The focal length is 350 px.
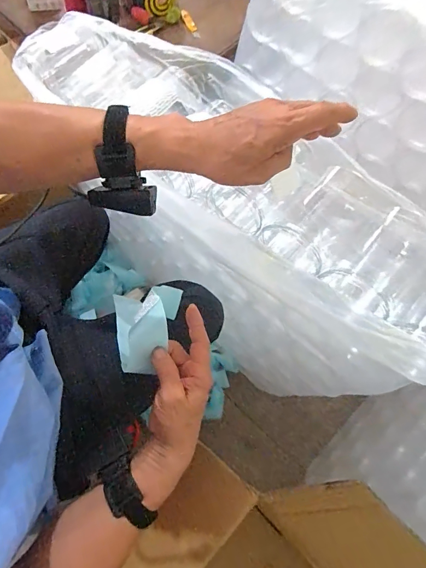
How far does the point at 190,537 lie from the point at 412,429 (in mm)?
512

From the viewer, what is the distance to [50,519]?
0.371 meters

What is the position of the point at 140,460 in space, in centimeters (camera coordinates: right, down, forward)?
(-9.3, 20.7, 40.8)

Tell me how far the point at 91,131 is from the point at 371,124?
58.9cm

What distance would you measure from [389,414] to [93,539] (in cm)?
79.0

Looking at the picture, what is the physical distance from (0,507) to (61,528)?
0.566ft

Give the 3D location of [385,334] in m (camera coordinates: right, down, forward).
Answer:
(0.168, 0.052, 0.398)

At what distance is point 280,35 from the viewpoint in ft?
2.213

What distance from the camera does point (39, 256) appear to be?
0.530 meters

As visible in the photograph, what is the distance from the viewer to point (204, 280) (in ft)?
2.308

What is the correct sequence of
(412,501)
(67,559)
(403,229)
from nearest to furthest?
(67,559)
(403,229)
(412,501)

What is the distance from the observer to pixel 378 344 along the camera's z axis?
0.415 metres

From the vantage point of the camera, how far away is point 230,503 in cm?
64.1

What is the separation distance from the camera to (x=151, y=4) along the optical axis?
837 mm

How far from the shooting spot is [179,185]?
19.94 inches

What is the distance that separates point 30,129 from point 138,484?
38.4 centimetres

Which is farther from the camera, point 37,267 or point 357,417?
point 357,417

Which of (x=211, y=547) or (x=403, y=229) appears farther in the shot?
(x=211, y=547)

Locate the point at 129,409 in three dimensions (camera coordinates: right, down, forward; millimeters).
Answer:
(-123, 171, 470)

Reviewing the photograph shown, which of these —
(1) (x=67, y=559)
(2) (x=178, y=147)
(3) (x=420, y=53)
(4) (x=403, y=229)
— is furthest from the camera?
(3) (x=420, y=53)

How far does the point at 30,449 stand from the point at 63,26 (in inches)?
22.20

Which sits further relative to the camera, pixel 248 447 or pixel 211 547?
pixel 248 447

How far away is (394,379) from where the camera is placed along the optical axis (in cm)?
49.8
